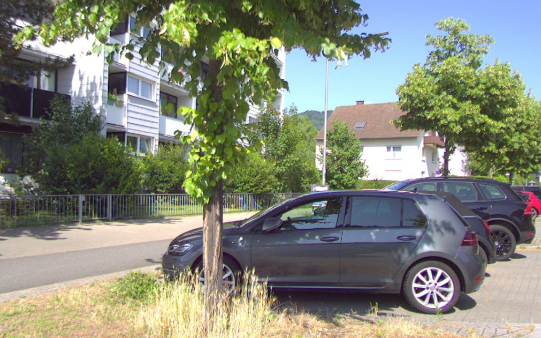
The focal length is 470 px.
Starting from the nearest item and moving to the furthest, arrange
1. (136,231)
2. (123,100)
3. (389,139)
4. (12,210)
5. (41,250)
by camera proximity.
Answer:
(41,250) < (136,231) < (12,210) < (123,100) < (389,139)

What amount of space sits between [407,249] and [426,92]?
8.09m

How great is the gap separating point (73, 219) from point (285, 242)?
8.92 m

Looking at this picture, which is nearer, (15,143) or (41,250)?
(41,250)

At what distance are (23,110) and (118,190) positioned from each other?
606cm

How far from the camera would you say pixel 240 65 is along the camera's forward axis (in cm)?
357

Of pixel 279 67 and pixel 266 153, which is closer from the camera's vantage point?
pixel 279 67

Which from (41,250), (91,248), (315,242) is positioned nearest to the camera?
(315,242)

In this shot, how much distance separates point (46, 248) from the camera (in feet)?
27.5

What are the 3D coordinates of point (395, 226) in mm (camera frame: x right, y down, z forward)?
(1495, 675, 5966)

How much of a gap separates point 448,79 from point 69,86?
47.6 ft

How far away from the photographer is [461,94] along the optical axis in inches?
540

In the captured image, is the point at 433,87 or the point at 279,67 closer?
the point at 279,67

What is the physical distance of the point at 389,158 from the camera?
57170 mm

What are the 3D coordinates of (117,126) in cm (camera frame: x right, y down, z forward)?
(-665, -179, 1957)

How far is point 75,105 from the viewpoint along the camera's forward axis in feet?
62.3

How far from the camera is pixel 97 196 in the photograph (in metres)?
14.0

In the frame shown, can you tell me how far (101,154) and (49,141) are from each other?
227 centimetres

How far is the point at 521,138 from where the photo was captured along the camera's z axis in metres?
22.5

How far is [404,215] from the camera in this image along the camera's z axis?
606 cm

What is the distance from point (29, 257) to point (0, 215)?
22.7 feet

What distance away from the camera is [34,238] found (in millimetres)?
9377

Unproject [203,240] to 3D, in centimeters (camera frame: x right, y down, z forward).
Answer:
(-88, 90, 600)
